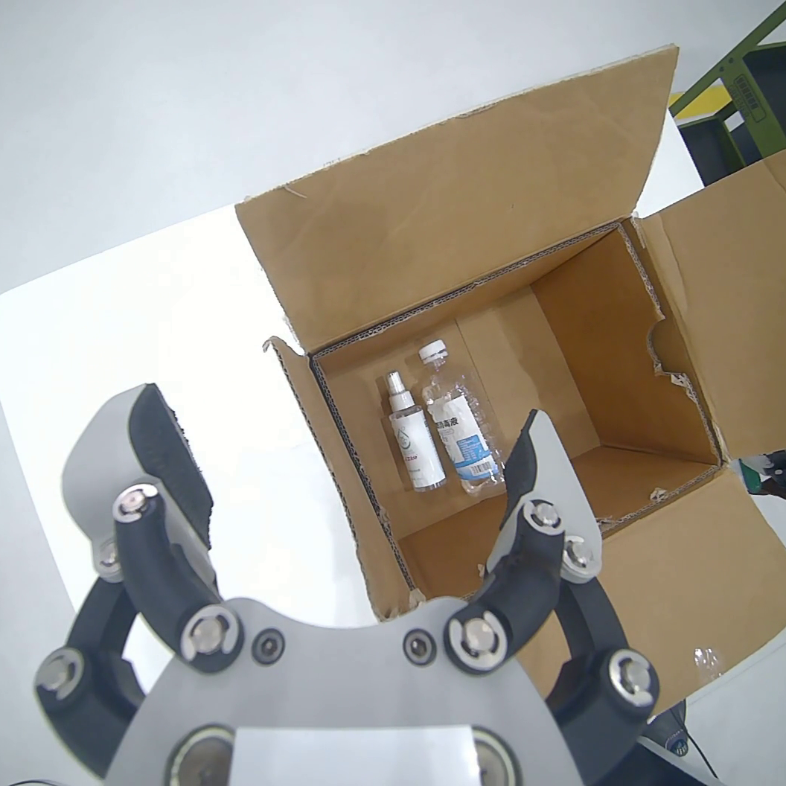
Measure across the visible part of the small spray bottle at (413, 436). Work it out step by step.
True size ≈ 13.9 cm
Endpoints: (391, 372), (431, 488)
Apparent size = √((431 - 391)² + (488 - 372)²) = 123 px
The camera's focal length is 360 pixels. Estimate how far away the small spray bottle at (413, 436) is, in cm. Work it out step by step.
Distance from the camera = focal length × true size / apparent size = 360 × 13.9 / 123 = 40.7 cm
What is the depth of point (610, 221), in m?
0.29
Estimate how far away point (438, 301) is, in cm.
29.2
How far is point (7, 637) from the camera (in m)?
1.02
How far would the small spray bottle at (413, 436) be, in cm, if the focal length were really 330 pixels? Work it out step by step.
Distance from the camera = focal length × true size / apparent size = 330 × 13.9 / 123 = 37.3 cm
